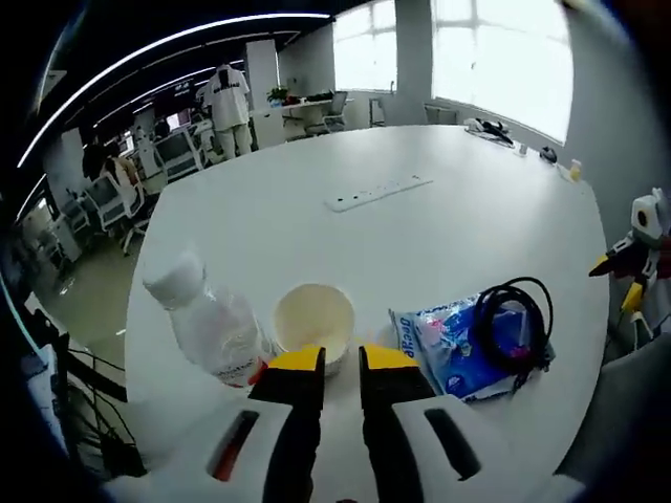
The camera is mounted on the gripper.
Query: Check the photo: how much farther is pixel (339,77) than pixel (441,293), in cm?
Result: about 318.0 cm
Query: Check the photo: how much farther is pixel (294,177) than pixel (165,297), in cm?
Result: about 47.7 cm
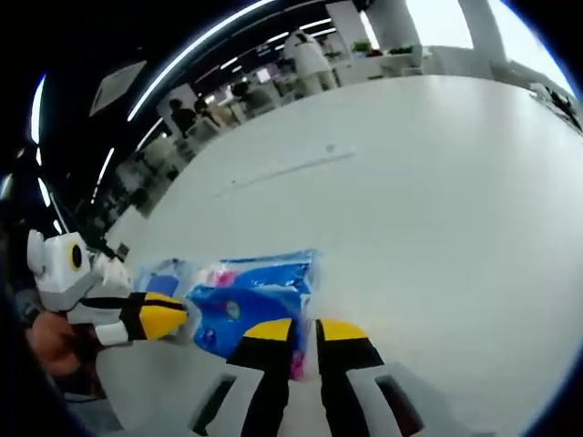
Query: Check the photo: how much farther is pixel (338,78) than pixel (435,95), in cm?
Result: about 178.7 cm
Query: Check the photo: how much farther is pixel (340,167) than pixel (460,166), in cm?
Result: about 8.6 cm
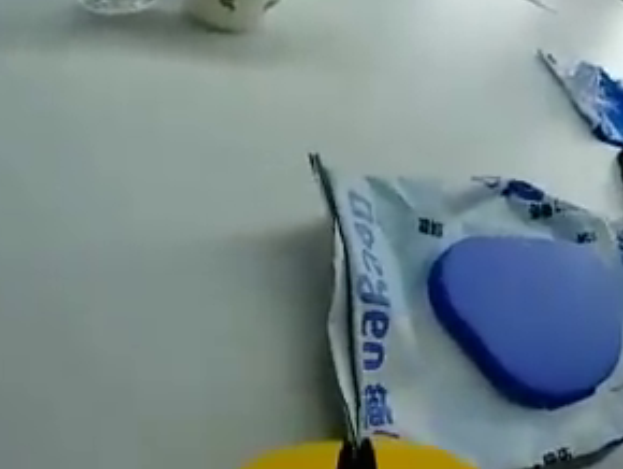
Query: Check the photo: how much farther is pixel (529,69) than pixel (151,201), in cm?
Result: about 17.3 cm
